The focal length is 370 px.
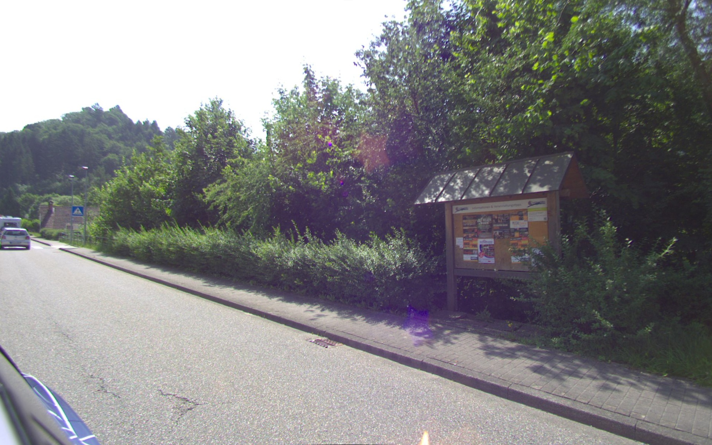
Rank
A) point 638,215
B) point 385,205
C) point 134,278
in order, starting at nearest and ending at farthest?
point 638,215 < point 385,205 < point 134,278

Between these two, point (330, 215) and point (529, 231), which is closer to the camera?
point (529, 231)

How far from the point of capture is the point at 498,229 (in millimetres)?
6427

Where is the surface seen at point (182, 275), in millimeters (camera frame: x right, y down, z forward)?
(-5947, 1854, 13086)

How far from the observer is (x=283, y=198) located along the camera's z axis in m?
11.5

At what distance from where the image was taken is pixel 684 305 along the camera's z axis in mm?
5389

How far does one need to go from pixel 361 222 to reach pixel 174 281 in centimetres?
629

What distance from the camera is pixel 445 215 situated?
850cm

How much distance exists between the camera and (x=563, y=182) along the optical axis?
17.2 feet

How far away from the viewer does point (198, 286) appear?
1066 centimetres

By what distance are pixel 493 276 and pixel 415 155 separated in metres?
3.79

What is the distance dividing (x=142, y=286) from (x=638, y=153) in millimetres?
13570

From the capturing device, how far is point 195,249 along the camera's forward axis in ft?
40.3

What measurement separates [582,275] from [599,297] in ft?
1.76

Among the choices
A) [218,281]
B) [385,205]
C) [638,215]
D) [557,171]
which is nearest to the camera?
[557,171]

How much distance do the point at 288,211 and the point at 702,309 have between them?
31.3 feet

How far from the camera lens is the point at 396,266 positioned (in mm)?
6470

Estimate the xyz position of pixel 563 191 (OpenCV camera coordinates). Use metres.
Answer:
(2.92, -0.39, 5.07)

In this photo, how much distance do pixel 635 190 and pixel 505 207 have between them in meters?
2.68

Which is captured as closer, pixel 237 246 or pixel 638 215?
pixel 638 215

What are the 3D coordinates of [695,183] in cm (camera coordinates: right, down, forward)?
(685, -74, 736)

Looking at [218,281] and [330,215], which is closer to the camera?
[330,215]

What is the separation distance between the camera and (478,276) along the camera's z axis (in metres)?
6.65
